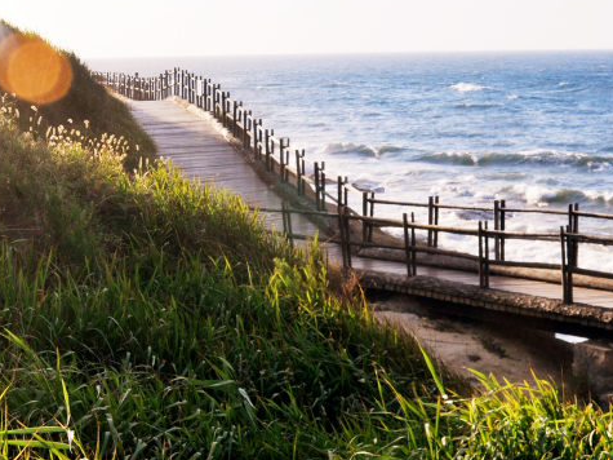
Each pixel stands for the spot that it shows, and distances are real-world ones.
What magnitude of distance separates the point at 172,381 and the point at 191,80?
33784 mm

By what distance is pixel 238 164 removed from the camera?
24486mm

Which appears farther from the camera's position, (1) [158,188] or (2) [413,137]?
(2) [413,137]

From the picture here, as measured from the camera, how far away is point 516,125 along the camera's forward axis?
6479 cm

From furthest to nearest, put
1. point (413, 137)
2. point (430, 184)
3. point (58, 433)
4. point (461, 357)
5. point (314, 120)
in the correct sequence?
point (314, 120) > point (413, 137) > point (430, 184) > point (461, 357) > point (58, 433)

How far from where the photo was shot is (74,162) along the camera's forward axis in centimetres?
896

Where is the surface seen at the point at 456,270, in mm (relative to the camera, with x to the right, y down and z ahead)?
(2526, 685, 13376)

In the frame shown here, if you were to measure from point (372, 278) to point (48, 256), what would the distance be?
6736 millimetres

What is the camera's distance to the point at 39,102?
2121 cm

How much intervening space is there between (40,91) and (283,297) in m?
17.0

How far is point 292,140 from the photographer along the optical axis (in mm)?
60987

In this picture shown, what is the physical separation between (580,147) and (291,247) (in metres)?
47.2

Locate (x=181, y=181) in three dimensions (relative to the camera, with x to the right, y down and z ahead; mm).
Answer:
(-1397, -543, 9186)

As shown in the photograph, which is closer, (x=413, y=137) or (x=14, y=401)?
(x=14, y=401)

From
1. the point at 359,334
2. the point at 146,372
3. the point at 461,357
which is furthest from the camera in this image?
the point at 461,357

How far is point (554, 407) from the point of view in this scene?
5.14m

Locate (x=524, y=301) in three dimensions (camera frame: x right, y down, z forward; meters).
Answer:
(2.97, 0.97, 10.74)

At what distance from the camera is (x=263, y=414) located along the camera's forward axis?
5.20m

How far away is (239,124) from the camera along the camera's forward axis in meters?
29.2

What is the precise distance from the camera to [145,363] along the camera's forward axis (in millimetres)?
5452

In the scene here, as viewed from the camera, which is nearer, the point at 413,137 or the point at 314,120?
the point at 413,137

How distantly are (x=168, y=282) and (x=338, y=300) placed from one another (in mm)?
1439

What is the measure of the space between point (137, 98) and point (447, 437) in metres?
43.1
